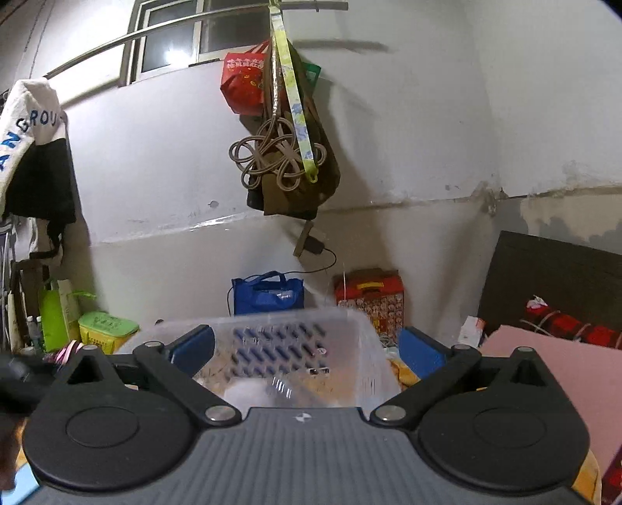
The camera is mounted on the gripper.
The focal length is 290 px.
Query: As seen in the photo, which lies farther from the camera: point (x=367, y=182) or point (x=301, y=320)?
(A) point (x=301, y=320)
(B) point (x=367, y=182)
Result: (B) point (x=367, y=182)
Query: What distance separates point (x=264, y=427) from point (x=292, y=269)?
(A) 168.8 cm
(B) 101.1 cm
Result: (B) 101.1 cm
Query: is point (x=292, y=269) nearer to camera compared to point (x=264, y=427)
(A) No
(B) Yes
Result: (A) No
Query: Along the viewing direction, how far away is point (x=374, y=323)?
(A) 106.7 cm
(B) 230.8 cm
Result: (A) 106.7 cm
Query: Estimate the camera's range to point (x=331, y=219).
(A) 54.4 cm
(B) 104.3 cm
(C) 28.4 cm
Result: (B) 104.3 cm
Query: What's the length of the vector from point (x=331, y=219) to point (x=388, y=83)?
(A) 118.7 cm
(B) 60.0 cm
Result: (B) 60.0 cm
Query: I want to know how far point (x=388, y=83) is from the camera.
(A) 168.6 cm
(B) 96.0 cm
(C) 296.0 cm
(D) 519.8 cm
Result: (B) 96.0 cm
Query: What is the distance between point (x=301, y=320) and point (x=374, y=323), measured point to point?
(A) 156.0 cm
(B) 21.4 cm
(C) 41.5 cm
(D) 80.4 cm
Result: (D) 80.4 cm
